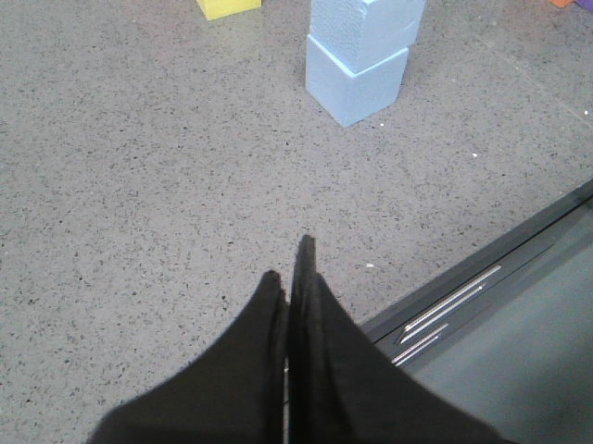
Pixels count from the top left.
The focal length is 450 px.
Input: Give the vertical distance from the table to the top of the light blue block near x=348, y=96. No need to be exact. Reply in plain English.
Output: Measured up from the table, the highest point of the light blue block near x=348, y=96 is at 57 millimetres.
